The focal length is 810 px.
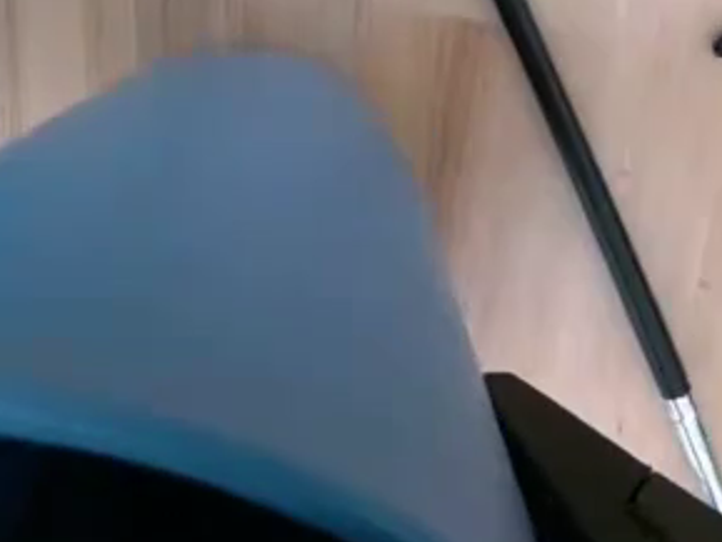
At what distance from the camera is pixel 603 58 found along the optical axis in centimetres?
14.6

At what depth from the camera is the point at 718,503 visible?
0.593 ft

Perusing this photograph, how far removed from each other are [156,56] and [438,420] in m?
0.12

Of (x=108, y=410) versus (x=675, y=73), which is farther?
(x=675, y=73)

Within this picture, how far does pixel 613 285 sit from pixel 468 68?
5.3 centimetres

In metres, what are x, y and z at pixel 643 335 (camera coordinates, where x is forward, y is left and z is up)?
(0.164, -0.058, -0.013)

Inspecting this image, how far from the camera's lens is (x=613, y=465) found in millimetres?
75

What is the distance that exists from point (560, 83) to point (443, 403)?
0.314 feet

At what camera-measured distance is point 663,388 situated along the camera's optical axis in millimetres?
168

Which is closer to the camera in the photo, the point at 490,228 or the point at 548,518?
the point at 548,518

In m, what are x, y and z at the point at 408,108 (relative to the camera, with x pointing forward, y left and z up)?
(0.155, -0.009, 0.031)

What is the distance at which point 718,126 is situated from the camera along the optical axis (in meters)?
0.15

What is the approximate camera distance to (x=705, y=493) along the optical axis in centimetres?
18.1

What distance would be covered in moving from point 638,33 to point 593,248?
0.04 metres

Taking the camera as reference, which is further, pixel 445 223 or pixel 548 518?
pixel 445 223

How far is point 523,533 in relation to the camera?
6.3 cm

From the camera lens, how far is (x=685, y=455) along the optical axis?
17.8 cm

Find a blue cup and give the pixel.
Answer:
(171, 293)
